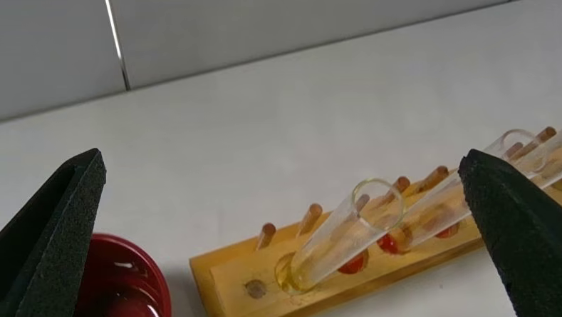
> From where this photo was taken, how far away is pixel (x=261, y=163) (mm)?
366 millimeters
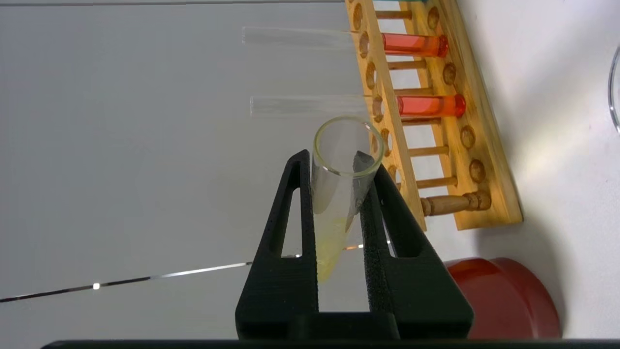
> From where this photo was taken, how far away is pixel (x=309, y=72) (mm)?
479 millimeters
